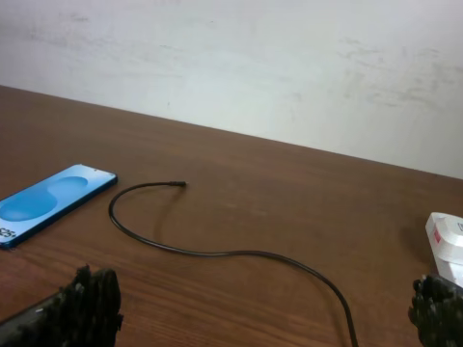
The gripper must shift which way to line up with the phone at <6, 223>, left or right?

left

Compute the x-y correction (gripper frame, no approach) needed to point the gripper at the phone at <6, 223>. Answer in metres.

left: 0.286; down: 0.116

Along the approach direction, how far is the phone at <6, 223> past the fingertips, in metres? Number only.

0.205

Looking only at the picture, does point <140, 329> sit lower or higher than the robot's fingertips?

lower

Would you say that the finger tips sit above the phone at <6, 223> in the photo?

no

